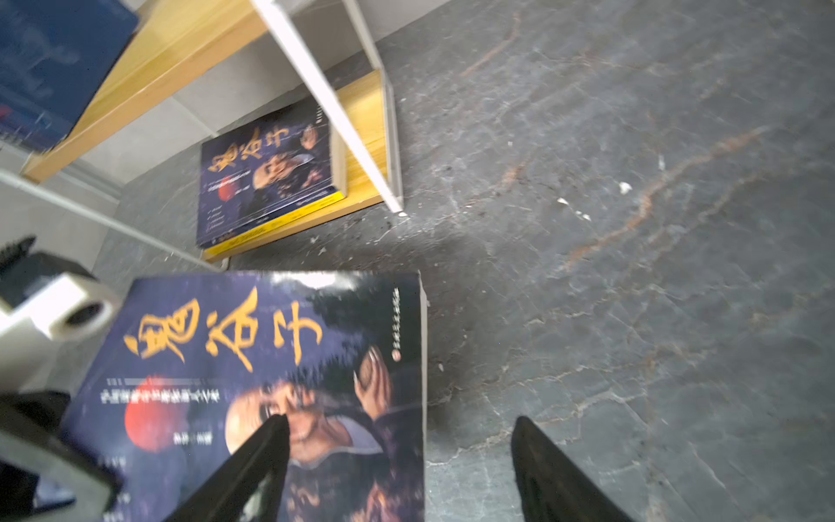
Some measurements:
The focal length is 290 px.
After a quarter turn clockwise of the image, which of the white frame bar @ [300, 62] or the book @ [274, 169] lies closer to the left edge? the book
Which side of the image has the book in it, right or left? left
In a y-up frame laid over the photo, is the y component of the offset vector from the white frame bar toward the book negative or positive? negative
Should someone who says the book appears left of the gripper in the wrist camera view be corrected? no
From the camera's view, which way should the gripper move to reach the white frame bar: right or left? left
